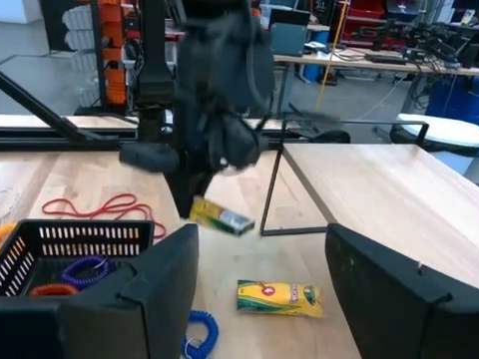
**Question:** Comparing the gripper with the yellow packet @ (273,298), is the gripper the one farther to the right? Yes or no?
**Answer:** No

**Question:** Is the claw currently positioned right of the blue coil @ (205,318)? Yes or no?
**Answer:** Yes

